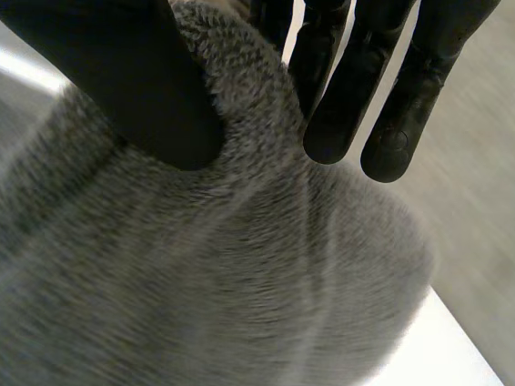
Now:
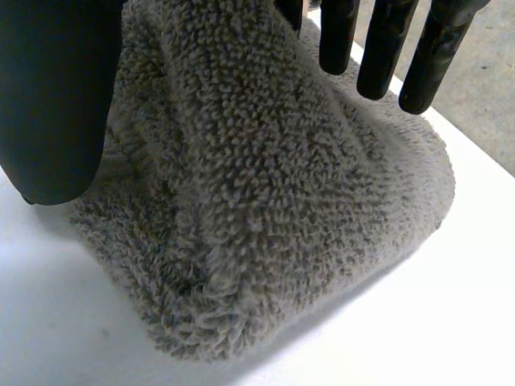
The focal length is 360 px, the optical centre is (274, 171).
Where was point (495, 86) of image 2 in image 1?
[409, 178]
